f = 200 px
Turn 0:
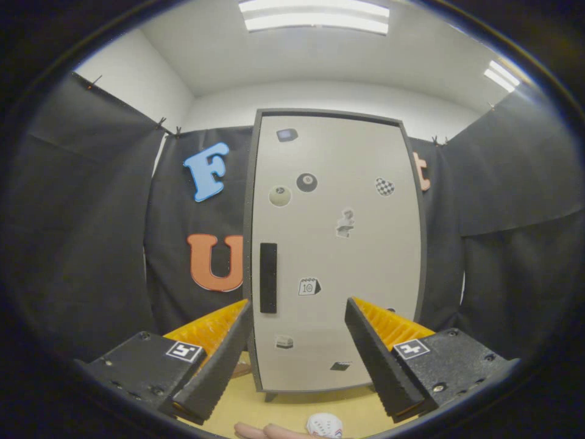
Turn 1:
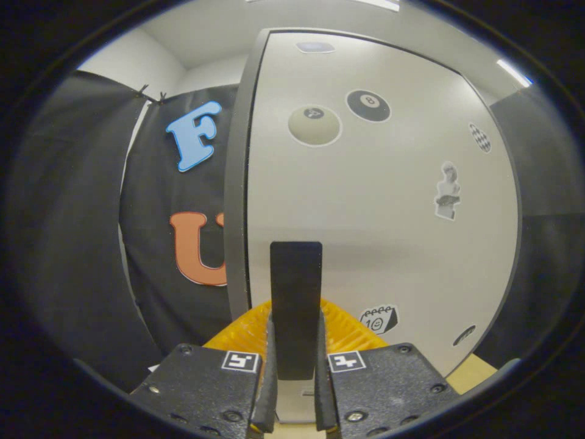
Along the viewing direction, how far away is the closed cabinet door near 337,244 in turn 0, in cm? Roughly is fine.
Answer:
37 centimetres.
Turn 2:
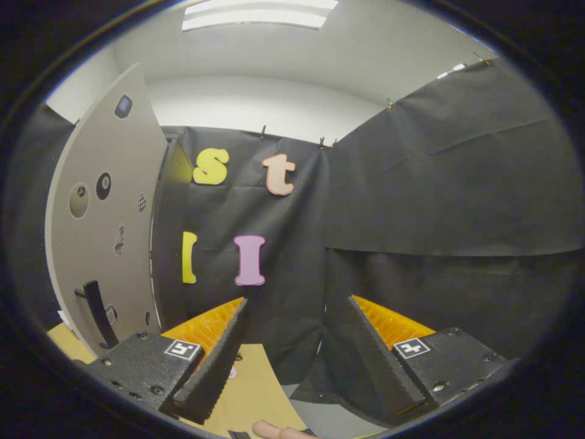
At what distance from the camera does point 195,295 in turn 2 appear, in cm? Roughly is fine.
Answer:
95 centimetres.
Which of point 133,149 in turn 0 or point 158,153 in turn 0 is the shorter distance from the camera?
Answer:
Point 133,149 in turn 0.
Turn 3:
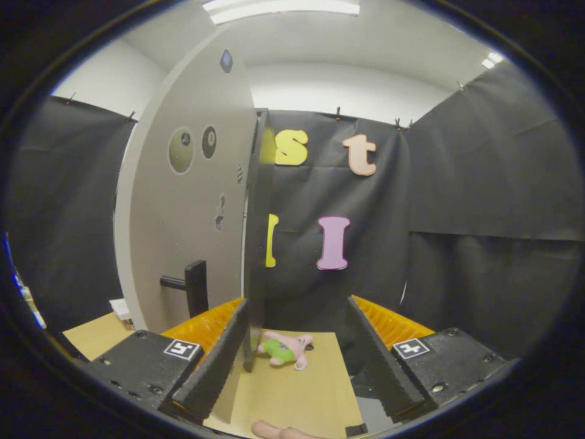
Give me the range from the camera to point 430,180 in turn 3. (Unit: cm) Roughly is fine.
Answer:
84 centimetres.
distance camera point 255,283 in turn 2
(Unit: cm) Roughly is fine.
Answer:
104 centimetres.
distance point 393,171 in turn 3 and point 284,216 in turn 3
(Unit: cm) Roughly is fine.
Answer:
72 centimetres.
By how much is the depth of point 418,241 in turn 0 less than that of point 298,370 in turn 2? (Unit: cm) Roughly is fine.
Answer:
66 centimetres.
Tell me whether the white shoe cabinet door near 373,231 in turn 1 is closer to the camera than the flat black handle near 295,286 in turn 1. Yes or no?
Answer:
No.
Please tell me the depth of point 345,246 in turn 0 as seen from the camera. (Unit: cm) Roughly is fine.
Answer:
37 centimetres.
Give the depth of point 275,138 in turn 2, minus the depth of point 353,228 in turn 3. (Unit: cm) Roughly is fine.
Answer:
17 centimetres.
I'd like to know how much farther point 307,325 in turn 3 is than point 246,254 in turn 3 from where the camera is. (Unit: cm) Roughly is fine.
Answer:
57 centimetres.
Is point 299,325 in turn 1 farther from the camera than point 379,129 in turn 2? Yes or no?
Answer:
No.
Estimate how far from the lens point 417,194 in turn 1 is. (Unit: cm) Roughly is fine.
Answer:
15 centimetres.
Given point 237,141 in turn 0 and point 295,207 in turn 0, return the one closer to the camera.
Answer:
Point 295,207 in turn 0.
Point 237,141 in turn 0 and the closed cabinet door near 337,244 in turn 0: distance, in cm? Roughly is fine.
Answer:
95 centimetres.
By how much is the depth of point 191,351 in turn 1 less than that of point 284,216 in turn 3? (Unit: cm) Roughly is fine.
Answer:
102 centimetres.
